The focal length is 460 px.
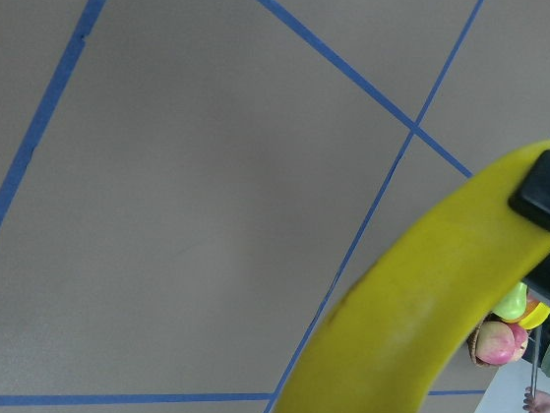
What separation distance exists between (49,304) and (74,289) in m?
0.021

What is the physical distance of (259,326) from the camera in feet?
1.769

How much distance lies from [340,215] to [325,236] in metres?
0.032

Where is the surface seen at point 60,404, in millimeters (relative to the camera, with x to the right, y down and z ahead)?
(-193, 179, 414)

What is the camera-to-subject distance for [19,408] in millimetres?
391

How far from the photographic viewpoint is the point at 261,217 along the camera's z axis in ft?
1.566

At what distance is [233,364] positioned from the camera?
0.535 meters

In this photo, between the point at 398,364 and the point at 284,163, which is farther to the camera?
the point at 284,163

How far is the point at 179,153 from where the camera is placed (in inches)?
15.53

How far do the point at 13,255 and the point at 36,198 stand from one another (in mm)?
47

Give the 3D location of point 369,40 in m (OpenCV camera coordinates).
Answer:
(0.099, -0.174, 0.476)

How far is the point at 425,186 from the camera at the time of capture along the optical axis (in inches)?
25.20

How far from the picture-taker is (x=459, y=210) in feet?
0.540

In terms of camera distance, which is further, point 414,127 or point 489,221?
point 414,127

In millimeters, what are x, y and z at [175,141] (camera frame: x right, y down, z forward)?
(-84, -55, 388)

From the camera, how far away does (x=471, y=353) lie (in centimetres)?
89.4

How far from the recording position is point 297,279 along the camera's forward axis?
1.803ft

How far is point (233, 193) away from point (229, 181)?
0.047 feet

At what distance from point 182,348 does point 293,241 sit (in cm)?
16.5

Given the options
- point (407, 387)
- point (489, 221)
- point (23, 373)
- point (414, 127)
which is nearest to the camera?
point (407, 387)

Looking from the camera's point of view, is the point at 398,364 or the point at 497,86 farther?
the point at 497,86

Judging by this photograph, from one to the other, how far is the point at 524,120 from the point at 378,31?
40.3 centimetres

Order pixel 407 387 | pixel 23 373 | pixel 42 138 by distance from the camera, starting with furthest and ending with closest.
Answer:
pixel 23 373
pixel 42 138
pixel 407 387
